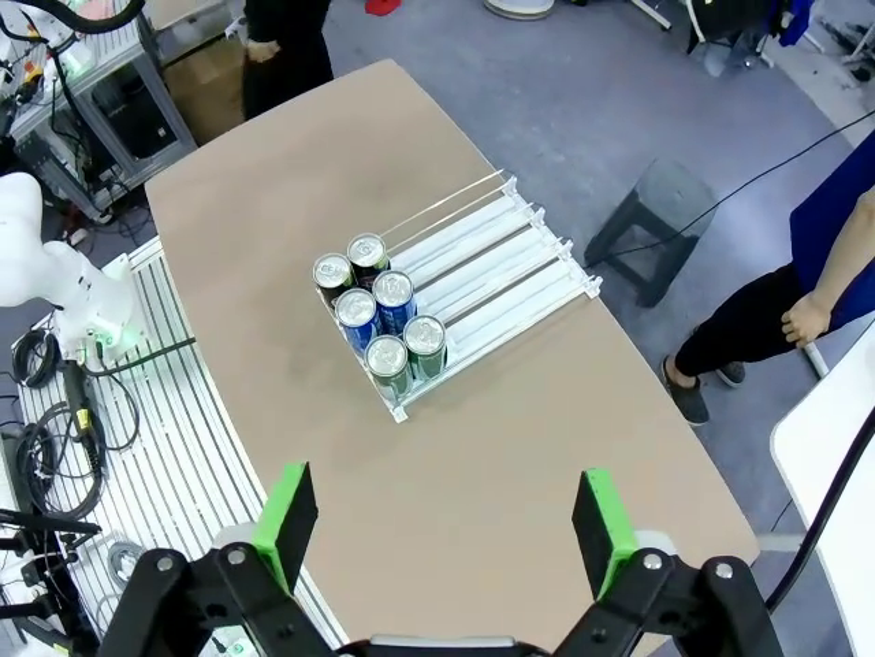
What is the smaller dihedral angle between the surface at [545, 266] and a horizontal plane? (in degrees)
1
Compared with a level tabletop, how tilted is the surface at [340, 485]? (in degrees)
0
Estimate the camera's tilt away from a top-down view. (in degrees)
20
